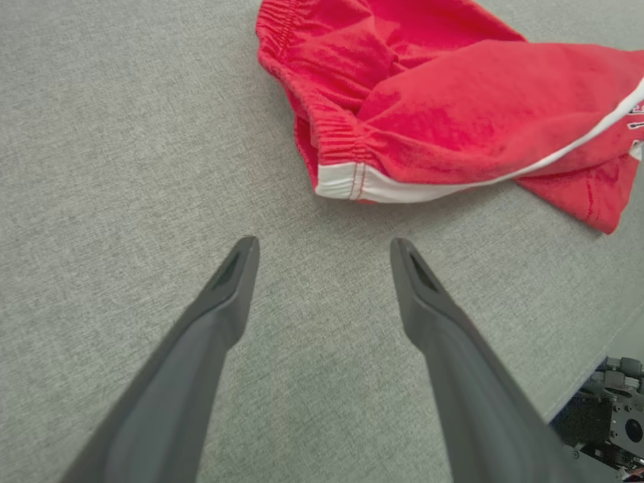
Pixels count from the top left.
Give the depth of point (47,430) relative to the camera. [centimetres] Approximately 11.8 centimetres.
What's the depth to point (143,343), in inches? 5.3 inches or so.
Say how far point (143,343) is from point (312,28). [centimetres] About 16.8 centimetres apart.
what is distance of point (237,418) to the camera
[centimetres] Roughly 13.5 centimetres.
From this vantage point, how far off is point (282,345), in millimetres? Approximately 147 millimetres.
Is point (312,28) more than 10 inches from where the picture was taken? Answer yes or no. no
